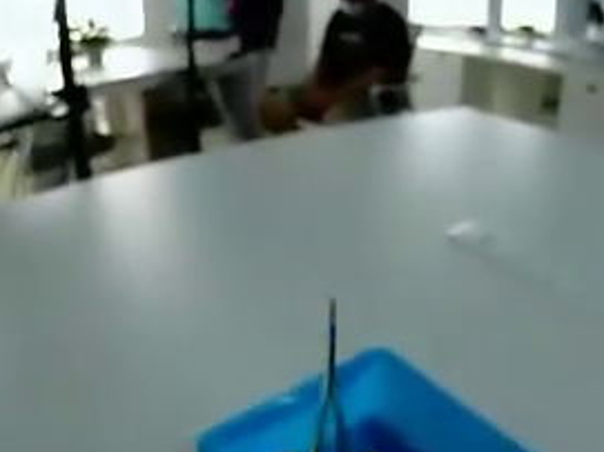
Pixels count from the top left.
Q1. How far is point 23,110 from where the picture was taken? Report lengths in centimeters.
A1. approximately 72.3 centimeters

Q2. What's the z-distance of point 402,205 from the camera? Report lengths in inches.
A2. approximately 22.9 inches

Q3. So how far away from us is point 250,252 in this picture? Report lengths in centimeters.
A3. approximately 48.7 centimeters

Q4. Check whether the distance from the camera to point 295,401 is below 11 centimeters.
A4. no

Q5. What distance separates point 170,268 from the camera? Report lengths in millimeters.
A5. approximately 459 millimeters

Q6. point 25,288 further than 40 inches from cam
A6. no

